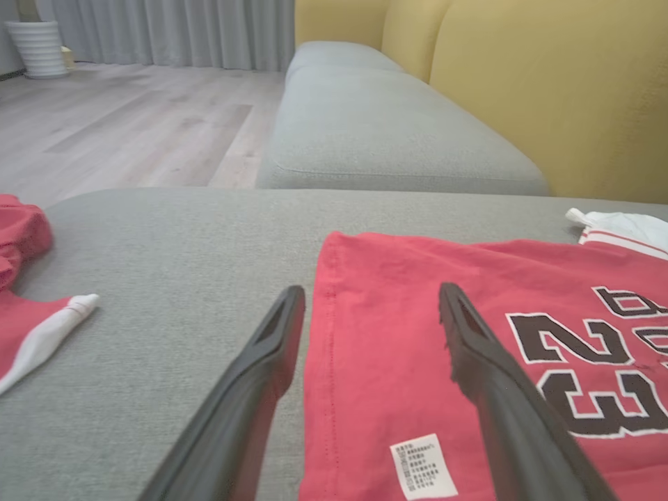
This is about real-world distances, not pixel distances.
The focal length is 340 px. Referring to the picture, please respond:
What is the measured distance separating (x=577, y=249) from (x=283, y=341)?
0.312m

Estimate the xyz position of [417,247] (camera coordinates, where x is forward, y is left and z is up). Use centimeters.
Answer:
(27.8, -6.9, 0.3)

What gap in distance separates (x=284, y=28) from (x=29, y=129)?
236.9 cm

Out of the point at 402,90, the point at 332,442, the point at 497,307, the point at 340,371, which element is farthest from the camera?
the point at 402,90

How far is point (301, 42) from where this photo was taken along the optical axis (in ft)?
8.436

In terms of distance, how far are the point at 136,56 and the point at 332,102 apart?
337.7 cm

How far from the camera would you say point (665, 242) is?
317 millimetres

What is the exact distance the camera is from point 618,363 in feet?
0.672

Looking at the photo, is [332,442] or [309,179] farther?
[309,179]

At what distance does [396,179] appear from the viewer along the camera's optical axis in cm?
58.7

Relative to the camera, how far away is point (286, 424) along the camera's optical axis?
0.593 ft

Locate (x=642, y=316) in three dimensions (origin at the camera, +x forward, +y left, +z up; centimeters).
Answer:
(23.3, -23.9, -5.1)

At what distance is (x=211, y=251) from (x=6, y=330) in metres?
0.140

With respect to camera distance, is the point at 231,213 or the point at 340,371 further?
the point at 231,213

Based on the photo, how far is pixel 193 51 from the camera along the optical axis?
3.330 meters

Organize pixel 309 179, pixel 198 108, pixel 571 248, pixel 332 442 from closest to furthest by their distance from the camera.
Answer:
pixel 332 442 < pixel 571 248 < pixel 309 179 < pixel 198 108

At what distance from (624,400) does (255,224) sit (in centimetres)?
32.6

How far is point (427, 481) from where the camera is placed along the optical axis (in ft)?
0.513

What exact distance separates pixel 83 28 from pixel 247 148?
2823 mm

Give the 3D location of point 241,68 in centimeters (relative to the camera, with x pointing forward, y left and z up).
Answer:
(341.9, 88.0, 175.1)

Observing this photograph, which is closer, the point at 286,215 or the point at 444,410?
the point at 444,410

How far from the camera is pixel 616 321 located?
0.757ft

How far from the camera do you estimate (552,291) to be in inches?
9.99
